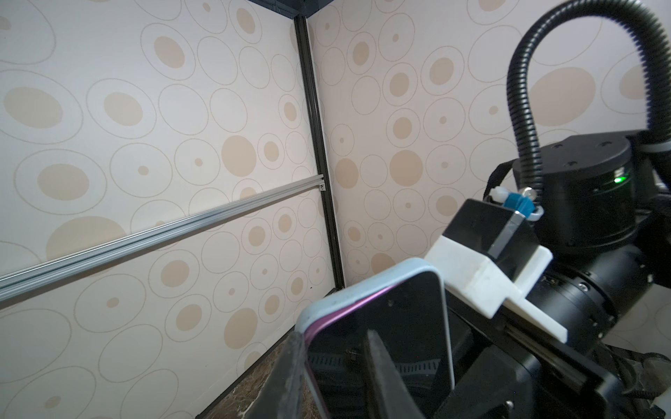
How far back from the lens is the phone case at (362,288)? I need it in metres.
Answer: 0.104 m.
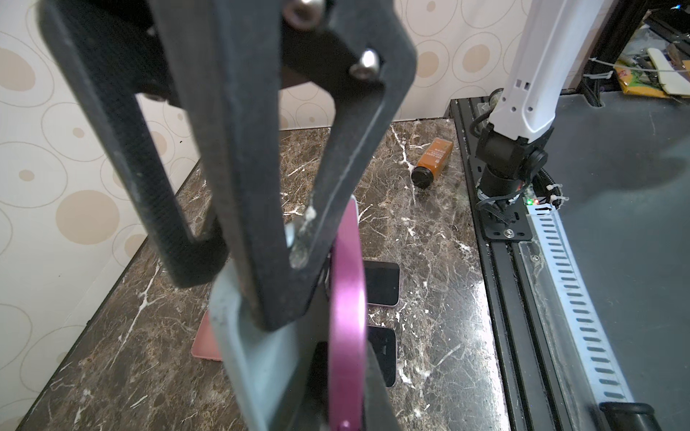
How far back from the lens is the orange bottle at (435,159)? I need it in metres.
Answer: 0.488 m.
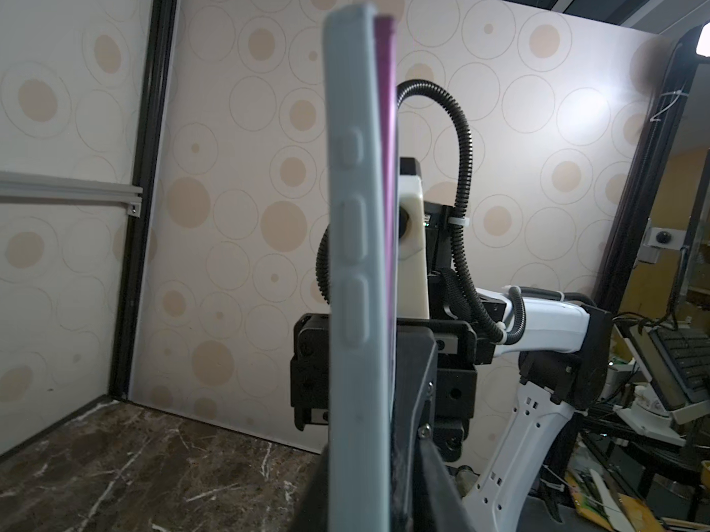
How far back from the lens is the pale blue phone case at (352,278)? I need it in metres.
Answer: 0.057 m.
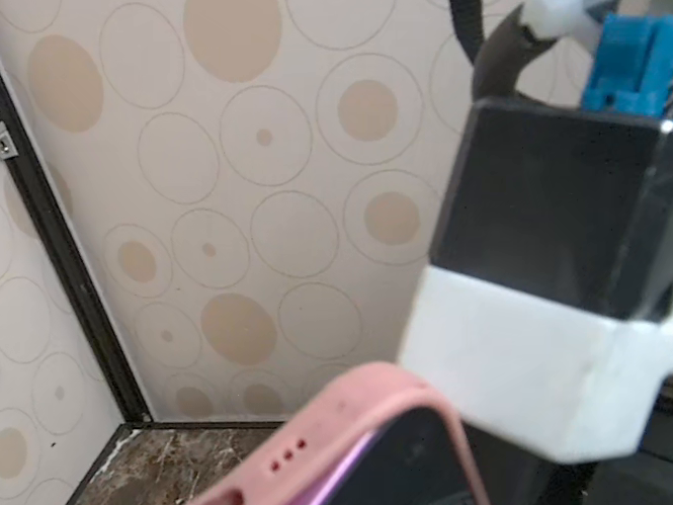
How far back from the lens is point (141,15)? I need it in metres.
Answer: 0.717 m.
